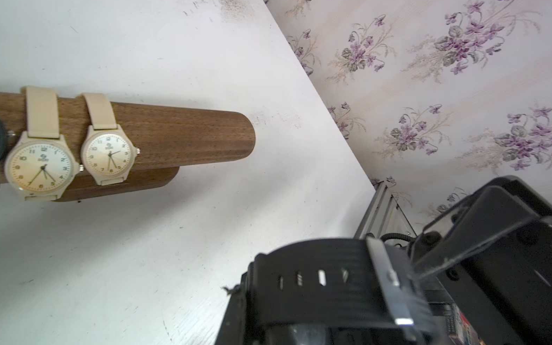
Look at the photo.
### Does the point at (503, 170) fall at a range of less than 80 cm from the camera?
Yes.

### quick q: the point at (372, 13) under 30 cm from the cam?
No.

### please estimate depth for the point at (171, 8)
Around 36.5 cm.

### The point at (270, 118) — depth?
Around 44.2 cm.

### which is nearer, the point at (301, 145) or the point at (374, 131)
The point at (301, 145).

### Is the separation between the point at (112, 116) and the camera under 24 cm?
Yes.

